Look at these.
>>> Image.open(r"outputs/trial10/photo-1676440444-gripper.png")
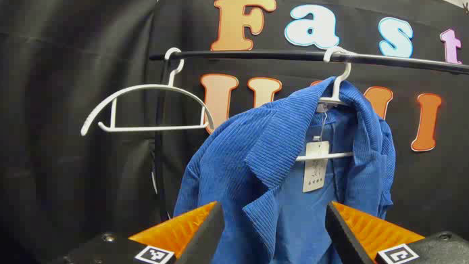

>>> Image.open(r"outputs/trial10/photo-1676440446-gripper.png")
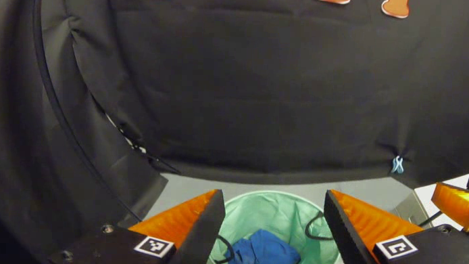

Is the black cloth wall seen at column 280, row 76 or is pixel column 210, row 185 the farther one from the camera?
Pixel column 210, row 185
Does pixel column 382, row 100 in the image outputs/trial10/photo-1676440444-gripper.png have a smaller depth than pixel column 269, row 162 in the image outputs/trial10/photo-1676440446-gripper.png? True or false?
True
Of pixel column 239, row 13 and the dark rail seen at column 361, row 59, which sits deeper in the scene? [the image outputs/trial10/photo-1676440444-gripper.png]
Pixel column 239, row 13
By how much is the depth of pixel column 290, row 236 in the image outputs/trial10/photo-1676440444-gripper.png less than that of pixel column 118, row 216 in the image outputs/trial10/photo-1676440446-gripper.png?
643mm
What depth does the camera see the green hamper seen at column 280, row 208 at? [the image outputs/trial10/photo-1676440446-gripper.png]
750mm
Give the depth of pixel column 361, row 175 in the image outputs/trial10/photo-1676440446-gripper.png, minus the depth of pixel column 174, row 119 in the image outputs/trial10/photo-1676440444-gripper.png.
260mm
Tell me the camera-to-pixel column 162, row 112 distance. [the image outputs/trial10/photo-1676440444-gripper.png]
435mm
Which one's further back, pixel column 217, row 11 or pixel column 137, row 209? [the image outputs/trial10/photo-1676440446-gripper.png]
Pixel column 137, row 209
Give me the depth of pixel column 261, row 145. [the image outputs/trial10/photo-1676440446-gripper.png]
999mm
